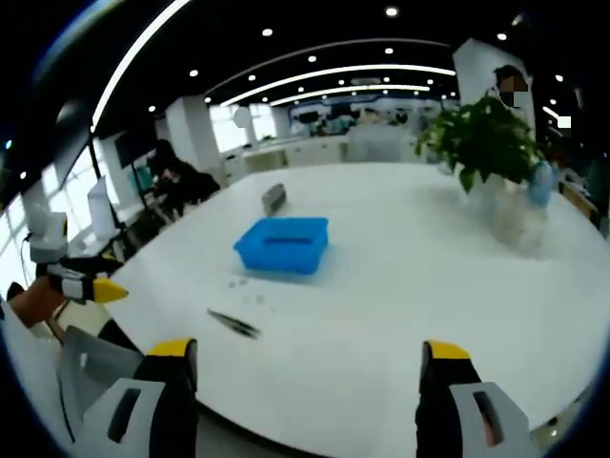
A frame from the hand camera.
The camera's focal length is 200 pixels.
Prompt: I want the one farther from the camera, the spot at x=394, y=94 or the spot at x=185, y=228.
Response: the spot at x=394, y=94

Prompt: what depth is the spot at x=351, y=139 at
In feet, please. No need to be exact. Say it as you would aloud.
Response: five feet

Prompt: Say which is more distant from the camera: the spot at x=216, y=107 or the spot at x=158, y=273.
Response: the spot at x=216, y=107

